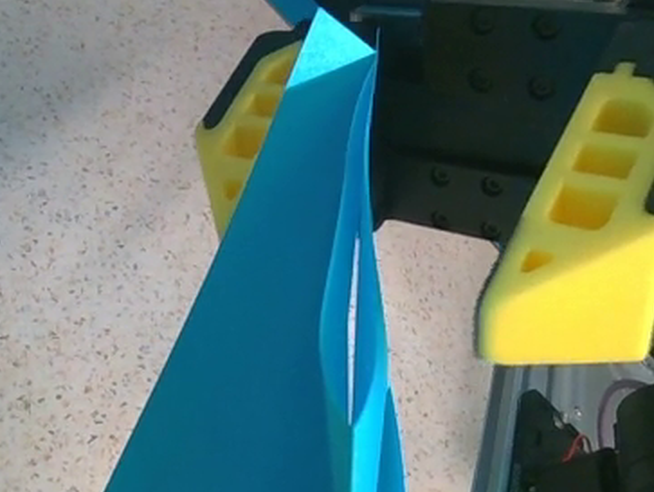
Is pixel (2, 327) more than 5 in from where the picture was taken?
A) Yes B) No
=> A) Yes
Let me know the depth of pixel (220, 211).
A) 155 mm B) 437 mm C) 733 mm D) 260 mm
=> A) 155 mm
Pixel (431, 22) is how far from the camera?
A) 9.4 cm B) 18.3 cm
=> B) 18.3 cm
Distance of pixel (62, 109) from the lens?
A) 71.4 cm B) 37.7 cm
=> B) 37.7 cm
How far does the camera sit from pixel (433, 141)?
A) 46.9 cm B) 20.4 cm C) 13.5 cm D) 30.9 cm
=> B) 20.4 cm
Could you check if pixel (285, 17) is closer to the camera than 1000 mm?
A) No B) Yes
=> B) Yes
